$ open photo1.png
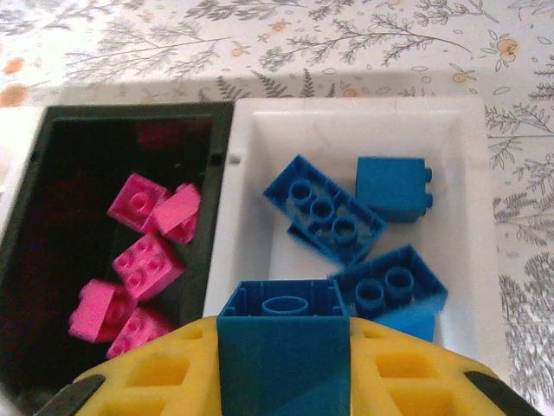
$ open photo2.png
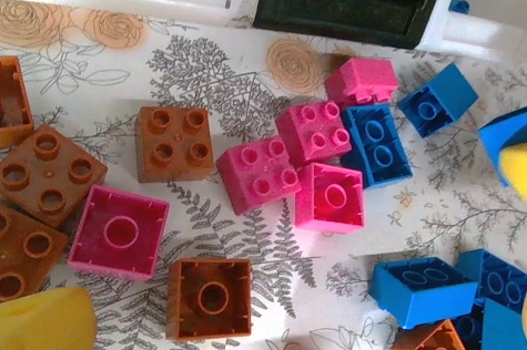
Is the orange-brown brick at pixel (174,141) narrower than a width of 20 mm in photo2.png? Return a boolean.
False
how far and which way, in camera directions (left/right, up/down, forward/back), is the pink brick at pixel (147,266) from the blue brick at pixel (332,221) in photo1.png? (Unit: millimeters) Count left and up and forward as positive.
(113, -30, 33)
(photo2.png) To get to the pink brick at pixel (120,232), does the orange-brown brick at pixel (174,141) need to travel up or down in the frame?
down
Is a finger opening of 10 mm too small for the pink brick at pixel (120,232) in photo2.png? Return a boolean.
True
